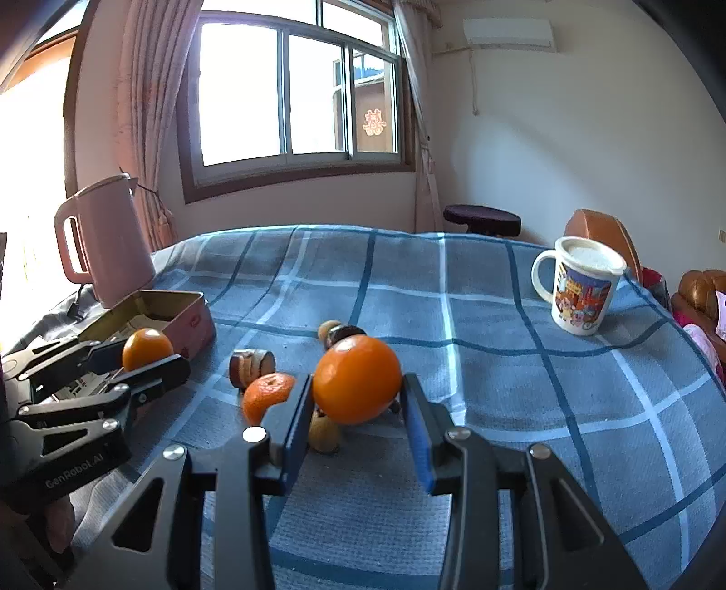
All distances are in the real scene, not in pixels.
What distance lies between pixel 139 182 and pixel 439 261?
1.104m

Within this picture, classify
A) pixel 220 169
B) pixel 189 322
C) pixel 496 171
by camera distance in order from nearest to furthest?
pixel 189 322 < pixel 220 169 < pixel 496 171

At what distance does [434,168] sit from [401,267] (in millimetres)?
2259

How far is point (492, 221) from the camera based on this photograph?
174.4cm

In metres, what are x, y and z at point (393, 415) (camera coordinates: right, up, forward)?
(0.029, -0.077, 0.193)

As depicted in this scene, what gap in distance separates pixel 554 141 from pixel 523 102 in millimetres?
413

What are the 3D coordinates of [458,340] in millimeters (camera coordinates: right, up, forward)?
(102, -29, 258)

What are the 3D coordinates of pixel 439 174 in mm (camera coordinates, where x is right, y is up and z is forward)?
(815, 1300, 2329)

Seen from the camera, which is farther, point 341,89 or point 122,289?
point 341,89

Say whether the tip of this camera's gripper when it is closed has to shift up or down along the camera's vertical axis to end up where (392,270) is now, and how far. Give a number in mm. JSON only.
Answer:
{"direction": "up", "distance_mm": 92}

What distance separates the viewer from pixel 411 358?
0.245m

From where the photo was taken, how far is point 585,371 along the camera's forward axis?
203 millimetres

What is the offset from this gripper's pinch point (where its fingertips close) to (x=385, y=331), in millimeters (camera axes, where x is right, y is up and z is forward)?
(31, 15, 155)

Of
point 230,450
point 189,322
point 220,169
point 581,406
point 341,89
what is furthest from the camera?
point 341,89

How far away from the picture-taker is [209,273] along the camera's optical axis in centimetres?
42.3

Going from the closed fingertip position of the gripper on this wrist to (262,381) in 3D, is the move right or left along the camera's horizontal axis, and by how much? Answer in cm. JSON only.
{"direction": "left", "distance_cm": 6.5}

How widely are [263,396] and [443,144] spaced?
2713 mm

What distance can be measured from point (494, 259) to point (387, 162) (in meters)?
1.936

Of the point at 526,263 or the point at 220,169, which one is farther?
the point at 220,169

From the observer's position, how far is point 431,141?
6.986ft

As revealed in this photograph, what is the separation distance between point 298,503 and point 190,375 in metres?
0.166

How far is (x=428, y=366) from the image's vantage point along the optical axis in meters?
0.233

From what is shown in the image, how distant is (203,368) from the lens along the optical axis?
0.241 meters

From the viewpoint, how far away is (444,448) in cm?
7.2

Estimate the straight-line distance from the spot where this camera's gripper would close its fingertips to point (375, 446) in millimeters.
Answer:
70

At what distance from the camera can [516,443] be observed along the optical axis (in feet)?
0.513

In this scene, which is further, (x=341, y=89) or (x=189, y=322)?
(x=341, y=89)
